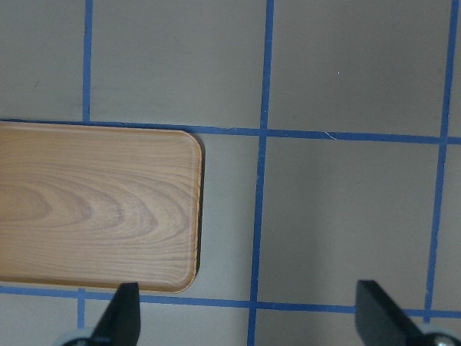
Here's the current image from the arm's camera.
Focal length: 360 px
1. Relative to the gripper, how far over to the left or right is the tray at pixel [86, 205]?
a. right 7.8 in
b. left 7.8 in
b.
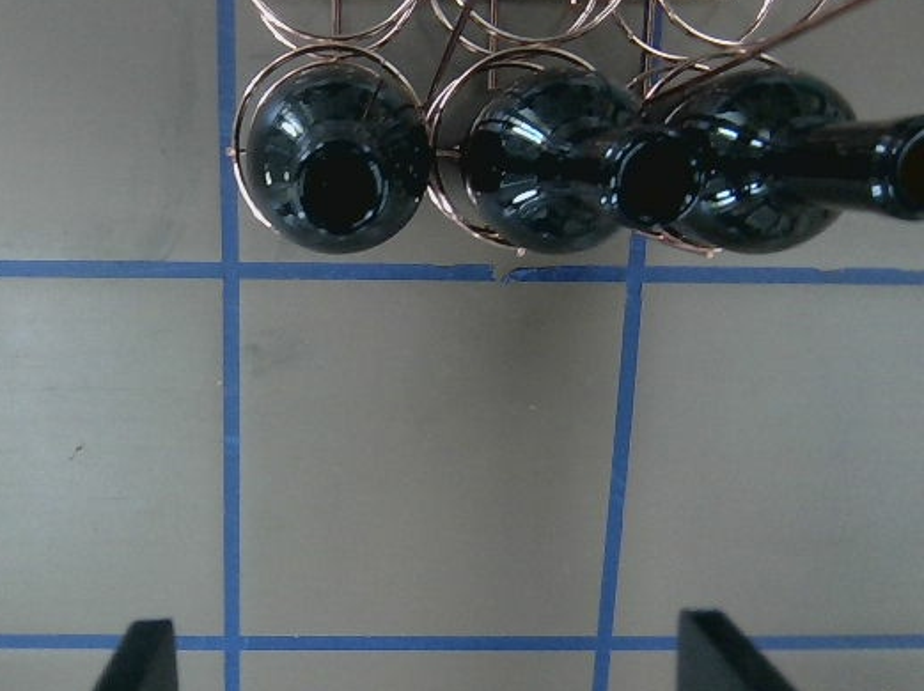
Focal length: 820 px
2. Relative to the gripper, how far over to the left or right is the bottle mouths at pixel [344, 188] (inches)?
Left 0.6 in.
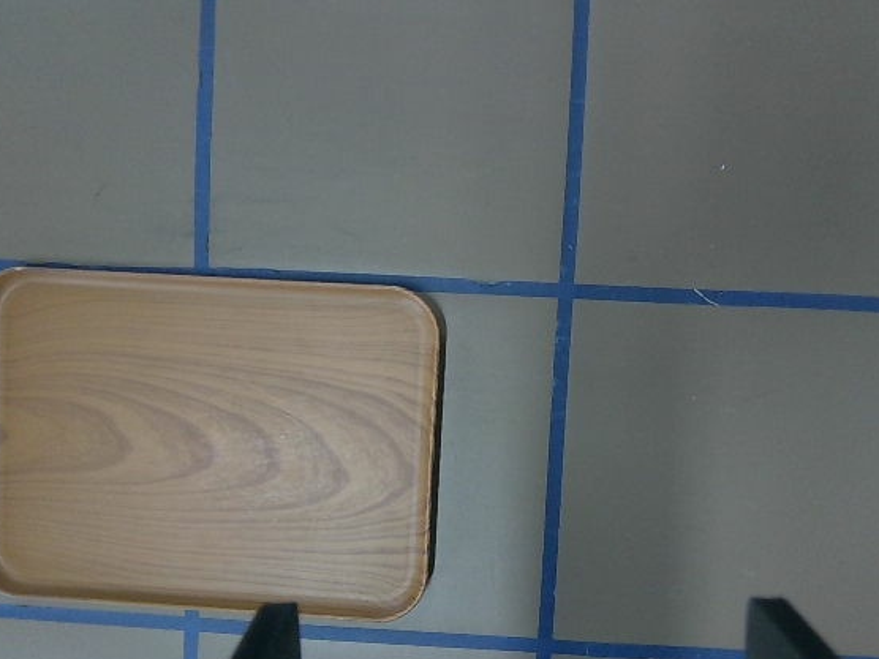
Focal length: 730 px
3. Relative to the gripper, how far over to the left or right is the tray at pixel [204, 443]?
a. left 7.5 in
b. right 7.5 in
a.
